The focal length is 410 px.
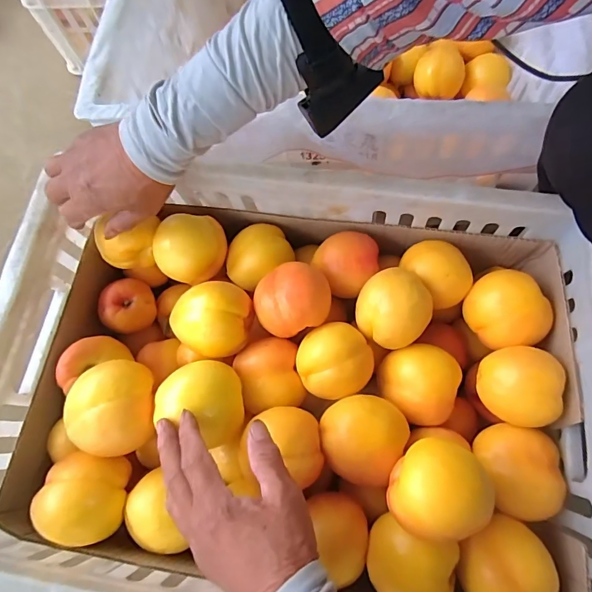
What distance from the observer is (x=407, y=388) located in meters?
0.355

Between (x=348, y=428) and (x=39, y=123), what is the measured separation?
0.839m

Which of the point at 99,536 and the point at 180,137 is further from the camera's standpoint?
the point at 99,536

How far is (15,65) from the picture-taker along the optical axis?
815mm

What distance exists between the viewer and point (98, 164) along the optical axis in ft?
1.065

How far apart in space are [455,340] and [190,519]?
0.294 m

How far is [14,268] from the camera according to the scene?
14.37 inches

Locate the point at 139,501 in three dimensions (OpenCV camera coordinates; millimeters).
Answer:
(-126, 167, 350)

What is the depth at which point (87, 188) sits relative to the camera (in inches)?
13.01

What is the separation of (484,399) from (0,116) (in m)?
0.954

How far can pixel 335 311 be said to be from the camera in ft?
1.367

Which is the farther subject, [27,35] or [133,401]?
[27,35]

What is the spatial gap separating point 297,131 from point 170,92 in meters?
0.136

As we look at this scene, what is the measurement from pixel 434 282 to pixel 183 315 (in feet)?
0.757

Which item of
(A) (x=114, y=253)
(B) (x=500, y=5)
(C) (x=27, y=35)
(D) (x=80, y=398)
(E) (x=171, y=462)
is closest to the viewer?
(B) (x=500, y=5)

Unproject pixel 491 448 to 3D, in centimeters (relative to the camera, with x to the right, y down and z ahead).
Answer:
(16.5, 12.7, 33.8)

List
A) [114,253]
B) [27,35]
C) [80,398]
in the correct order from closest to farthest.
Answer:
1. [80,398]
2. [114,253]
3. [27,35]

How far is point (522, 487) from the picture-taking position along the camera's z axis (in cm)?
31.1

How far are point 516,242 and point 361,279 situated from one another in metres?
0.154

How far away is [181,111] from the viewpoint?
0.290 m

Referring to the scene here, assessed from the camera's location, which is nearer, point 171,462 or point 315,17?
point 315,17

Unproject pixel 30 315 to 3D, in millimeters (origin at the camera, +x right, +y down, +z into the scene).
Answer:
(-231, 16, 377)

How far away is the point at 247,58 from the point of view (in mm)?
268
